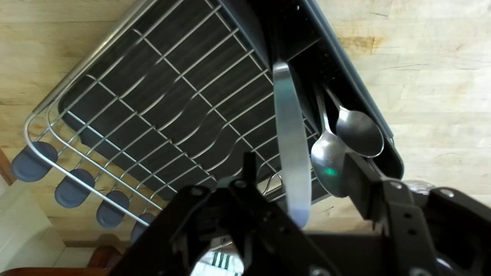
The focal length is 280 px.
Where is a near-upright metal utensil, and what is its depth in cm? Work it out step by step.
Location: (358, 132)
Edge pixels: (339, 136), (359, 111)
Size in the image = sqrt((359 - 339)^2 + (136 - 111)^2) = 32 px
True size ≈ 3.0 cm
Distance = focal length * true size / size in the image = 280 * 3.0 / 32 = 26.2 cm
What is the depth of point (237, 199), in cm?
11.3
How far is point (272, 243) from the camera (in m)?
0.082
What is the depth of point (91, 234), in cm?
64.7
